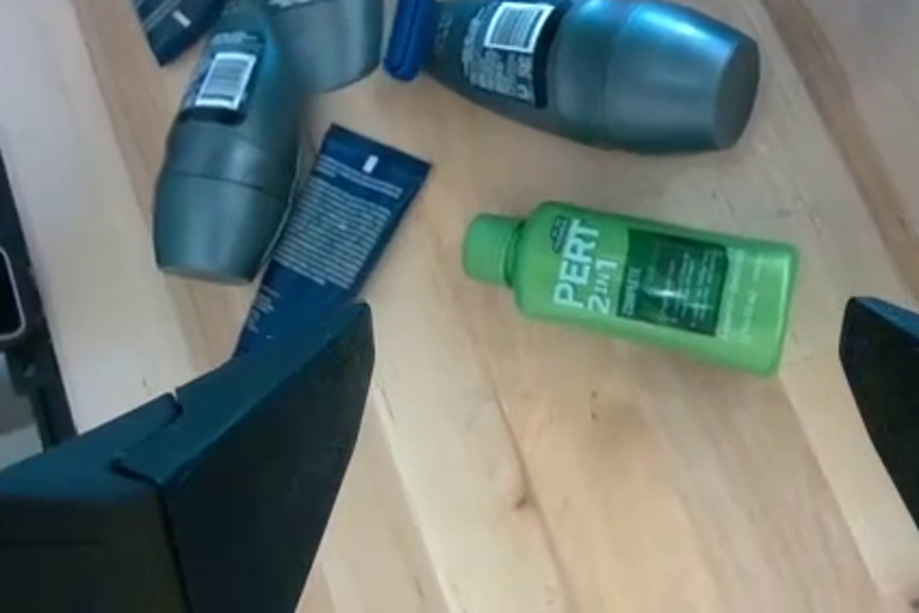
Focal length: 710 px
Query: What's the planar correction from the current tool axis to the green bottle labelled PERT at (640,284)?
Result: To center the green bottle labelled PERT at (640,284) on the tool axis, the gripper moves 1.2 centimetres to the right and 3.1 centimetres down.
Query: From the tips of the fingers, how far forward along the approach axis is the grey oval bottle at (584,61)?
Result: 10.2 centimetres.
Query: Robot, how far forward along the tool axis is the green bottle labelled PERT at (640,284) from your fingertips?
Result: Something like 8.5 centimetres.
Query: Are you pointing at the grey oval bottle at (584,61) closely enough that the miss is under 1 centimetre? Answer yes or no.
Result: No.
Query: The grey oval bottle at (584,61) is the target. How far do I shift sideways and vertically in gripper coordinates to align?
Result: To line the gripper up with the grey oval bottle at (584,61) in its own frame, it should move 0.4 centimetres to the left and 2.8 centimetres up.
